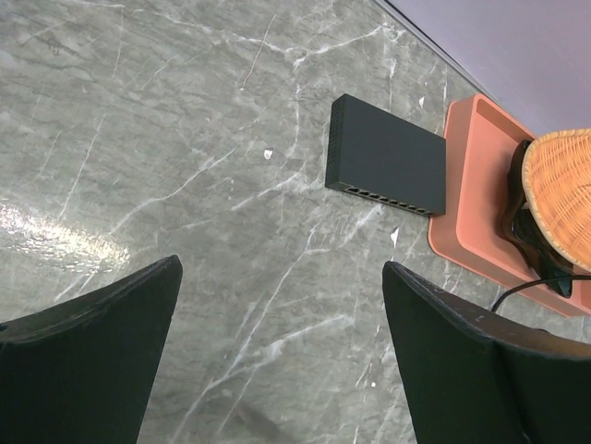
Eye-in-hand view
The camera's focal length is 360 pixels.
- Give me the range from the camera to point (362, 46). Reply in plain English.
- The camera is 44.3 centimeters from point (362, 46).
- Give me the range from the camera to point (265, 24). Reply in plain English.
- It's roughly 37.6 centimeters from the lens.
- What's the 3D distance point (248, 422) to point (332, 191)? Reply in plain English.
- Approximately 23.1 centimeters.
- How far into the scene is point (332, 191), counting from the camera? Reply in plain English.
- I'd say 38.5 centimeters.
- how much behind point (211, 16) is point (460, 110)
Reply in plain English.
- by 14.1 centimeters
